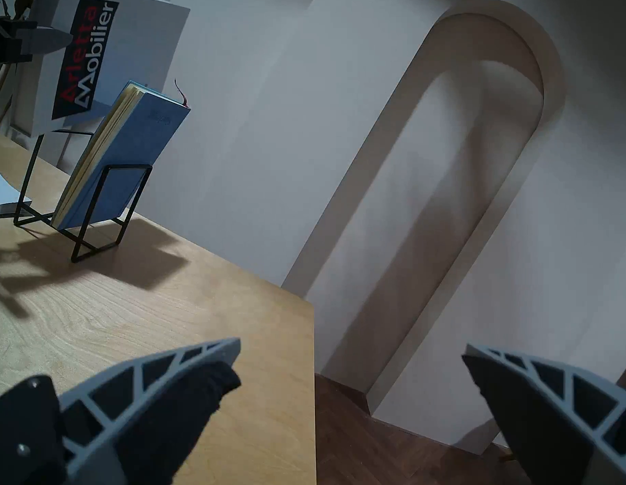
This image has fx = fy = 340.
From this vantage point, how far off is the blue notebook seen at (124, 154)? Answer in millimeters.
428 millimeters
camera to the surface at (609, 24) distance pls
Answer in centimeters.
132.2 centimeters
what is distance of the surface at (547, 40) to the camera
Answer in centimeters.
137.6 centimeters
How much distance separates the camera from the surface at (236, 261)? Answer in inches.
60.9 inches
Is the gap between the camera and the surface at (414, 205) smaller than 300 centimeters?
Yes
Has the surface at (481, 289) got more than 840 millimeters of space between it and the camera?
Yes
